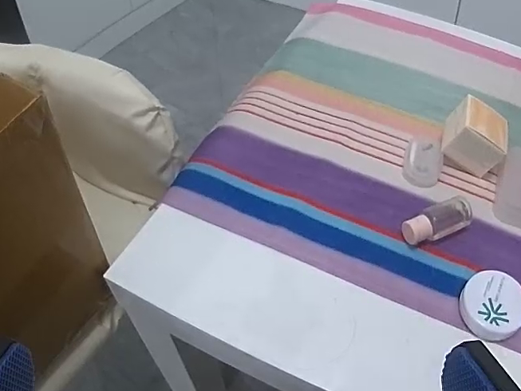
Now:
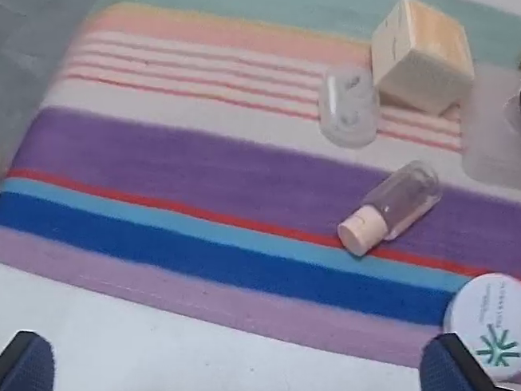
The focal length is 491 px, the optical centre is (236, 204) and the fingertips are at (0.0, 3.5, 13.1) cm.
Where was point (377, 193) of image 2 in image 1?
[429, 209]
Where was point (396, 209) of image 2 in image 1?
[440, 221]
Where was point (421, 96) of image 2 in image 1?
[471, 162]
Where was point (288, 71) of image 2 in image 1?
[388, 135]
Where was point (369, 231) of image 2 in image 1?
[420, 228]
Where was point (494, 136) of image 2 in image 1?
[517, 194]
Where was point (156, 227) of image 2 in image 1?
[289, 207]
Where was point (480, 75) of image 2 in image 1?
[513, 153]
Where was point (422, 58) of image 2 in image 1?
[471, 134]
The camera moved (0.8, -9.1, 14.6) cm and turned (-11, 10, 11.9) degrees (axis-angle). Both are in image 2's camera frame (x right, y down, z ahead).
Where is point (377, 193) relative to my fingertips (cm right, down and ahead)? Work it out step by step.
Same point in image 1: (429, 209)
Lens distortion: noticeable, but triangulation still works here
Corrected for the turn = (429, 209) rotated by (11, -10, -11.9) degrees = (327, 86)
Shift in y = 86 - 193 = -107 px
Pixels from centre = 86 - 204 = -118 px
Depth = (focal length * move down - pixels from centre * move ahead) / shift = (491 * (-9.1) - (-118) * 14.6) / (-107) = (-4468.1 - (-1722.8)) / (-107) = -2745.3 / (-107) = 25.7 cm
Right of the camera: about 7.6 cm
Down from the camera: about -0.6 cm
Offset = (right, down, depth) - fingertips = (7.6, -0.6, 25.7) - (0.0, 3.5, 13.1) = (7.6, -4.1, 12.6) cm
Between the fingers? no
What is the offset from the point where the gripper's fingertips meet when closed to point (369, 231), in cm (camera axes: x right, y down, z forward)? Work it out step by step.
Same point in image 1: (420, 228)
Lens distortion: small
Corrected for the turn = (420, 228) rotated by (11, -10, -11.9) degrees = (321, 106)
Shift in y = 106 - 231 = -125 px
Pixels from centre = 106 - 204 = -98 px
Depth = (focal length * move down - pixels from centre * move ahead) / shift = (491 * (-9.1) - (-98) * 14.6) / (-125) = (-4468.1 - (-1430.8)) / (-125) = -3037.3 / (-125) = 24.3 cm
Right of the camera = (x - centre x) * depth / focal length = (369 - 236) * 24.3 / 491 = 6.6 cm
Down from the camera = (y - centre y) * depth / focal length = (231 - 204) * 24.3 / 491 = 1.3 cm
Offset = (right, down, depth) - fingertips = (6.6, 1.3, 24.3) - (0.0, 3.5, 13.1) = (6.6, -2.2, 11.2) cm
Between the fingers? no
